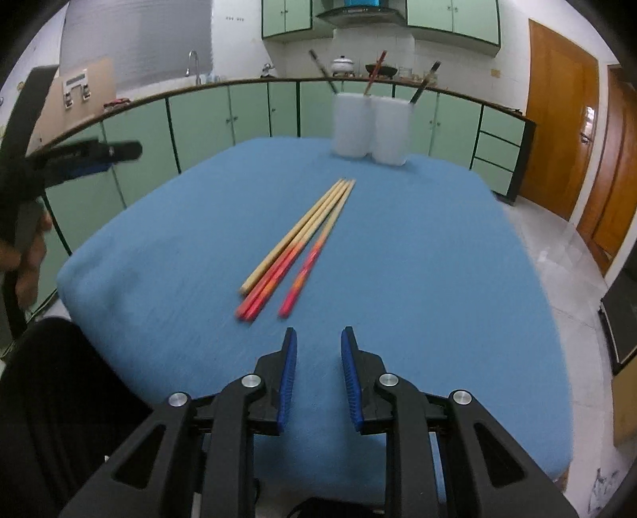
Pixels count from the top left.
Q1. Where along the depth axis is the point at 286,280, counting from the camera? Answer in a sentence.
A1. I'd estimate 18.5 centimetres.

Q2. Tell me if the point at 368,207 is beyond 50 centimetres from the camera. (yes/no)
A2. No.

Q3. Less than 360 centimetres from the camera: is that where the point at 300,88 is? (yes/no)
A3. Yes.

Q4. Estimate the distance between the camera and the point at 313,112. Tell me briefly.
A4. About 201.1 centimetres from the camera.

